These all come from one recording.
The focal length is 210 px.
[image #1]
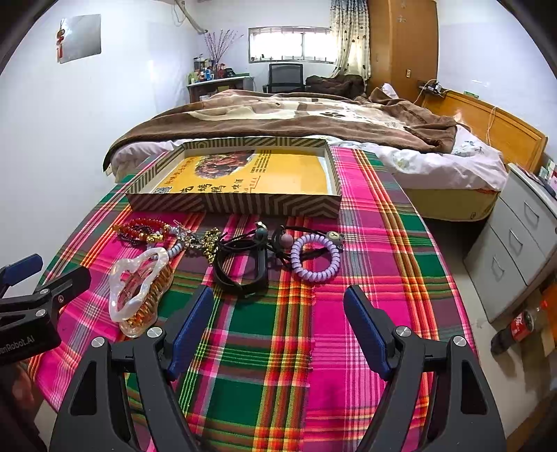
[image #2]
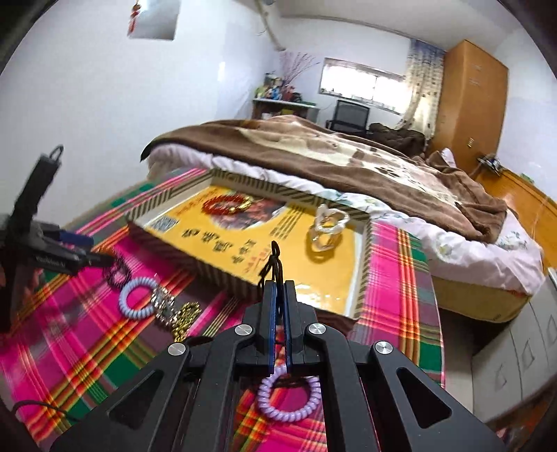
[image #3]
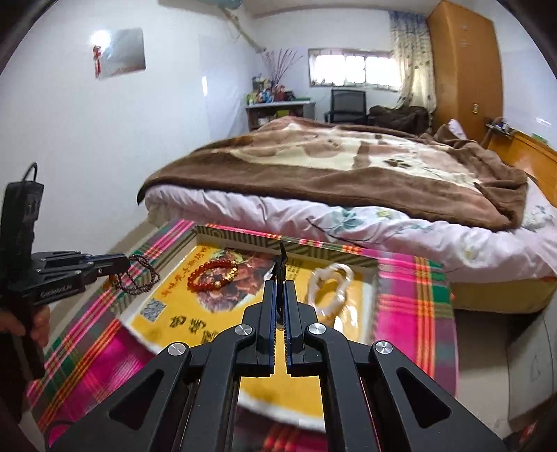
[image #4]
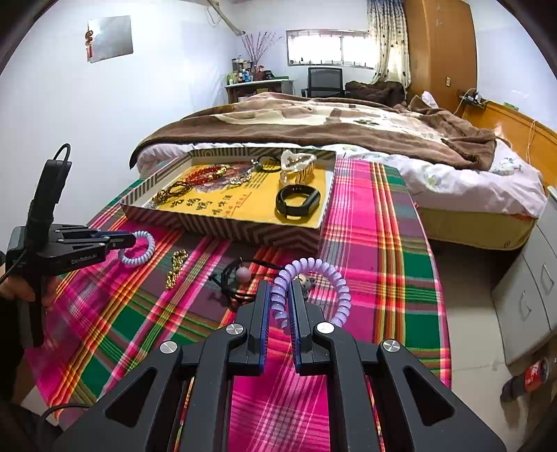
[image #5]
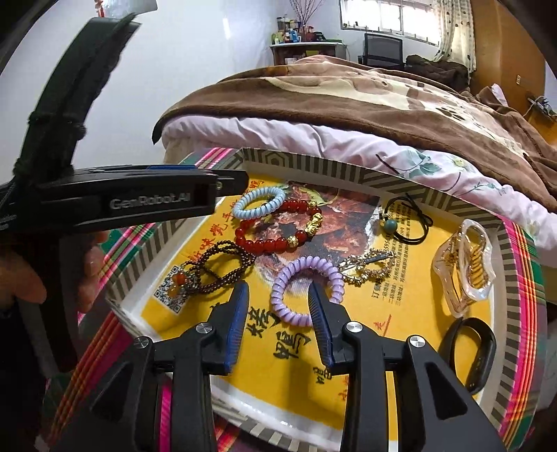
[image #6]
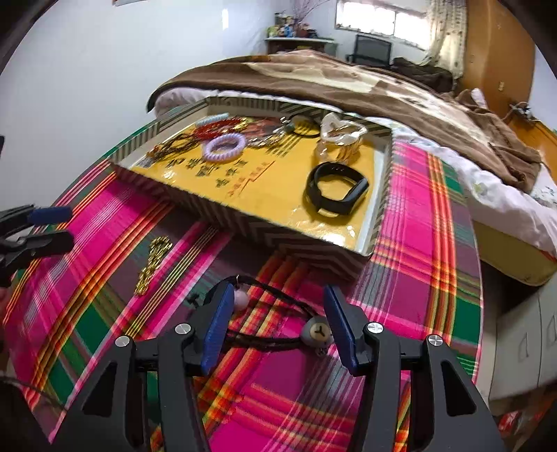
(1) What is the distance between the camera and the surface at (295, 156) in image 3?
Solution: Around 882 mm
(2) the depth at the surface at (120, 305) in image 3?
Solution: Around 239 mm
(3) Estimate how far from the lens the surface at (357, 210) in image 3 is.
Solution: Around 534 mm
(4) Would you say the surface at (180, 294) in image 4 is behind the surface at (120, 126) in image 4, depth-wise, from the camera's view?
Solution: No
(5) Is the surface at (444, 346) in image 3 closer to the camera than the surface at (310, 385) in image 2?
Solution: No
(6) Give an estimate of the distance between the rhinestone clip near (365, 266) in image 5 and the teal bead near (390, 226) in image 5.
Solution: Around 45 mm
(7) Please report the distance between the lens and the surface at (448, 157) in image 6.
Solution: Around 377 mm
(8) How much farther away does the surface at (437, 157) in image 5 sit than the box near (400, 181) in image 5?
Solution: Around 159 mm
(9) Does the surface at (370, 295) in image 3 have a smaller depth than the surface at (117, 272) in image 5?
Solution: No
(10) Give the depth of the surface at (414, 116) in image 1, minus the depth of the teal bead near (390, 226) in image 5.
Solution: 913 mm
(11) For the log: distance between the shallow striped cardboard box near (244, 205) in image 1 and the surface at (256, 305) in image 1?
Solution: Around 132 mm
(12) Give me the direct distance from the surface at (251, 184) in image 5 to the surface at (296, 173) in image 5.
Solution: Around 55 mm
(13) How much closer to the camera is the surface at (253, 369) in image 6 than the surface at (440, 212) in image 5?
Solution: 66 mm
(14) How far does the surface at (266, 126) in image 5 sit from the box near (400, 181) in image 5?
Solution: Around 381 mm
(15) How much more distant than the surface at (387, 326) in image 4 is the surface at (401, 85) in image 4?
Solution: Around 1513 mm
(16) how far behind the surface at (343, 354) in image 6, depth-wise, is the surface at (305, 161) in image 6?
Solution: Around 155 mm
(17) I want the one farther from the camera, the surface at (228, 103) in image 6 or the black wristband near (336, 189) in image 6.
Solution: The surface at (228, 103) in image 6
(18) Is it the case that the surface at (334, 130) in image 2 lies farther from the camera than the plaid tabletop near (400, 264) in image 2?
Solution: Yes
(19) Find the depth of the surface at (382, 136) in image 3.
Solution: Around 1336 mm
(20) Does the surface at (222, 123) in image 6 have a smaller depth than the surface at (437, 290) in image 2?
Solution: Yes
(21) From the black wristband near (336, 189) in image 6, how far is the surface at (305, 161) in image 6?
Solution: Around 55 mm
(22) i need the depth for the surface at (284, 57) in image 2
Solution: Around 2161 mm
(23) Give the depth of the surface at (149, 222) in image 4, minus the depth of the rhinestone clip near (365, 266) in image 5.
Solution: 124 mm
